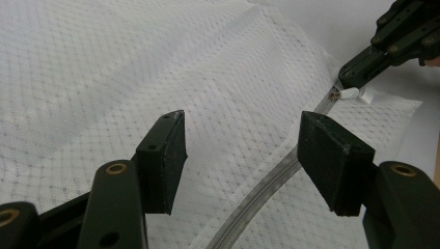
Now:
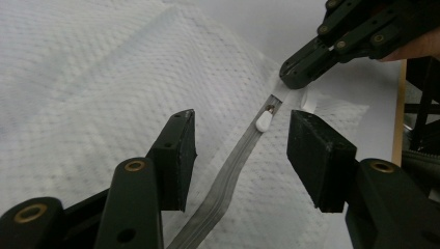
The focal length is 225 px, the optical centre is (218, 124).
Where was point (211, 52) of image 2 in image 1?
[284, 46]
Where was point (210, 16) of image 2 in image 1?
[283, 17]
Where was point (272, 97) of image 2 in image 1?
[334, 88]
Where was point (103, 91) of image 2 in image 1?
[205, 66]
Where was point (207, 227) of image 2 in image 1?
[283, 178]
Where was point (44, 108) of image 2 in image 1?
[165, 72]
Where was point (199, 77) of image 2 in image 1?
[276, 64]
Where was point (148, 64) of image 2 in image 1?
[238, 50]
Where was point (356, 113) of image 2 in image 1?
[411, 108]
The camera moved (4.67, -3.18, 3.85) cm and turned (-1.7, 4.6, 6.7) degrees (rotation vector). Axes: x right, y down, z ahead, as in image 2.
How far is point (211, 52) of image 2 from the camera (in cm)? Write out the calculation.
Same point in image 1: (284, 46)
Lens distortion: small
Without the rotation = (284, 46) rotated by (1.7, -4.6, -6.7) degrees = (256, 34)
Shift in x = 256 − 211 = 45 px
Pixels from centre = 256 − 218 = 38 px
Depth = (focal length × move right − pixels from centre × move ahead) ÷ shift = (225 × 4.67 − 38 × 3.85) ÷ 45 = (1050.75 − 146.3) ÷ 45 = 904.45 ÷ 45 = 20.1 cm
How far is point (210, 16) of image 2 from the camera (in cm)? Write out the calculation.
Same point in image 1: (283, 17)
Lens distortion: small
Without the rotation = (283, 17) rotated by (1.7, -4.6, -6.7) degrees = (252, 5)
Shift in x = 252 − 210 = 42 px
Pixels from centre = 252 − 218 = 34 px
Depth = (focal length × move right − pixels from centre × move ahead) ÷ shift = (225 × 4.67 − 34 × 3.85) ÷ 42 = (1050.75 − 130.9) ÷ 42 = 919.85 ÷ 42 = 21.9 cm
